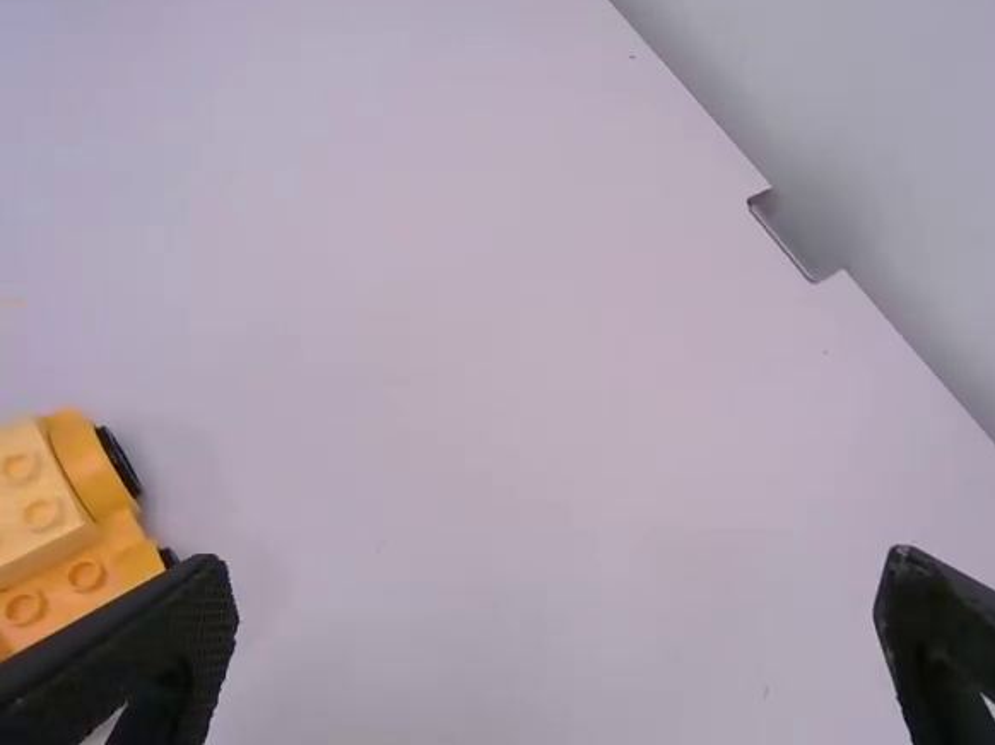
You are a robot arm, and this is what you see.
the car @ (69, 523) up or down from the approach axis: down
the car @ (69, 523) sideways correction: 140mm left
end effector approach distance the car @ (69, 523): 79mm
